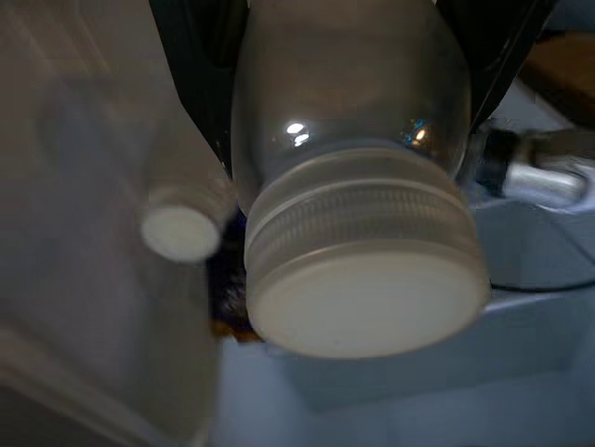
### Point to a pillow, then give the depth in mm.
Not in the image.

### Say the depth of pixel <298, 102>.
64 millimeters.

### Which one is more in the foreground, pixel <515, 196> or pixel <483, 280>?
Pixel <483, 280>.

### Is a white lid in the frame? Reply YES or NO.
YES.

